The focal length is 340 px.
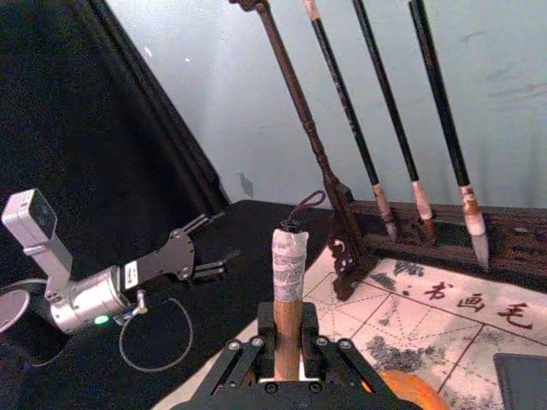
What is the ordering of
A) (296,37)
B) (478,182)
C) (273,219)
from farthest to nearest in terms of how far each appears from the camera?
(273,219), (296,37), (478,182)

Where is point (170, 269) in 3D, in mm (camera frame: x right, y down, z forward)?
(-119, 76, 398)

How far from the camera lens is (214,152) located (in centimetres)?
92.0

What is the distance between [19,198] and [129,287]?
148 mm

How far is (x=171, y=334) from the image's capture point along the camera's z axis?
52.1 cm

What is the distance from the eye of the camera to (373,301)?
0.384m

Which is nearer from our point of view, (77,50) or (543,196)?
(543,196)

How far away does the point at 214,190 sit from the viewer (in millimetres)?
1016

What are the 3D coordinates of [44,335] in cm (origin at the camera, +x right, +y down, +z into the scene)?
(-26.2, 15.1, 38.5)

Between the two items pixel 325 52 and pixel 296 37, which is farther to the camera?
pixel 296 37

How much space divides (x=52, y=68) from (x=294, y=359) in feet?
3.167

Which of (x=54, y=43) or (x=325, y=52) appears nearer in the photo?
(x=325, y=52)

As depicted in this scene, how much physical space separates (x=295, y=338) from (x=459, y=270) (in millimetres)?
290

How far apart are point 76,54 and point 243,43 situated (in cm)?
54.0

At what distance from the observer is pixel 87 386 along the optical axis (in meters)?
0.509

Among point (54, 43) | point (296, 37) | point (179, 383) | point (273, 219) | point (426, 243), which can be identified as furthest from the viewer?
point (54, 43)

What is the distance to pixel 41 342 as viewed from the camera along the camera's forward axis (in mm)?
383

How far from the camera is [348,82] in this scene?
446 mm

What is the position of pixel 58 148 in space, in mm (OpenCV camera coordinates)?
(-536, -144, 840)

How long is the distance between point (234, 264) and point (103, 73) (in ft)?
2.476

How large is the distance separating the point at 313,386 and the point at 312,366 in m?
0.040

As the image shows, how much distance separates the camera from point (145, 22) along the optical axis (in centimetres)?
77.7

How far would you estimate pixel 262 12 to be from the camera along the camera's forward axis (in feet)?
1.031
